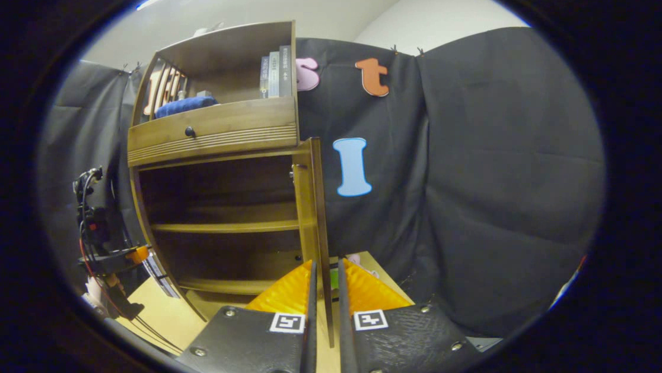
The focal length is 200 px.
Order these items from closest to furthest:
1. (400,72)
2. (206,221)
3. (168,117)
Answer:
(168,117)
(206,221)
(400,72)

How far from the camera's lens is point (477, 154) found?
66.3 cm

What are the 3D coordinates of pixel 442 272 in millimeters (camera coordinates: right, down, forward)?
(649, 561, 862)

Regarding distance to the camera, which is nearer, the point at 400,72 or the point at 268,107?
the point at 268,107

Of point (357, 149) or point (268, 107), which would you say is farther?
point (357, 149)

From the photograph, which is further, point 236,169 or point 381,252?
point 381,252

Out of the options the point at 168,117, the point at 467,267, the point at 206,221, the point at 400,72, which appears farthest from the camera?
the point at 400,72

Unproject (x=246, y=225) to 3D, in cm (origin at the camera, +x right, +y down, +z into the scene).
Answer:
(-26.7, 14.2, 55.1)

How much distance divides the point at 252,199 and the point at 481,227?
1.03 meters

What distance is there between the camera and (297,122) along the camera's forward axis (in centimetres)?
44.1

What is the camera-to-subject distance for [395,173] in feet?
3.10

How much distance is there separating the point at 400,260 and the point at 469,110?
3.421 ft

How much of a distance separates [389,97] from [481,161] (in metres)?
0.61

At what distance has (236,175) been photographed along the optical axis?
0.74m

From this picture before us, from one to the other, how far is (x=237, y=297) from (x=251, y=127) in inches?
28.05

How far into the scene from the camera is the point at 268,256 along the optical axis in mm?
802

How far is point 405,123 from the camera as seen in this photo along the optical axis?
3.038ft

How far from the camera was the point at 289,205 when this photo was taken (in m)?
0.73

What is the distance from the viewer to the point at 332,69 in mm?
780

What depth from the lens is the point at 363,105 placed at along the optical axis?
2.822ft

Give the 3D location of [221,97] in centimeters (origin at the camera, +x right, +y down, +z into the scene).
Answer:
(-47.9, -44.8, 65.3)

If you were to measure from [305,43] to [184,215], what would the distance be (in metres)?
1.09

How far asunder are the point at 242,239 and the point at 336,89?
0.94 m
